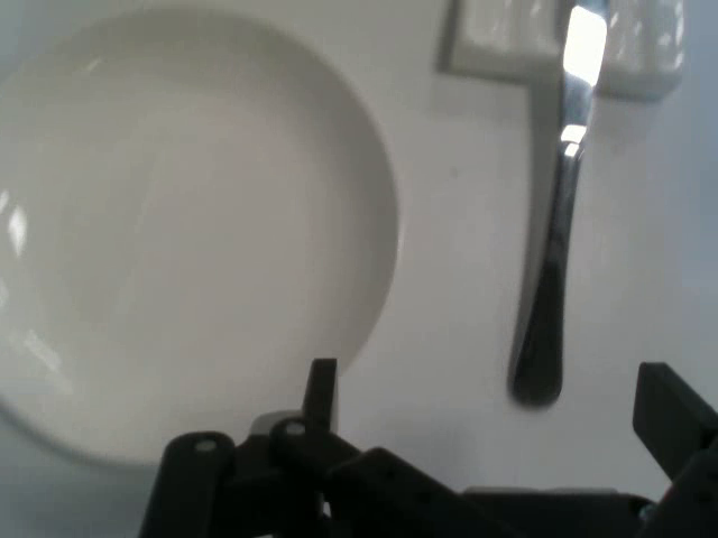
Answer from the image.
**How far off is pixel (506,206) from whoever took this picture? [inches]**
12.4 in

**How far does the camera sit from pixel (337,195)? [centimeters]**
29.9 cm

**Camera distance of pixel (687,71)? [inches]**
13.0 in

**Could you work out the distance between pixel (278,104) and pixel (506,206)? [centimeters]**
11.4 cm

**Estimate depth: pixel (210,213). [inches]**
11.9 in

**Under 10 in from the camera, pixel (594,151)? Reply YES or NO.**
NO

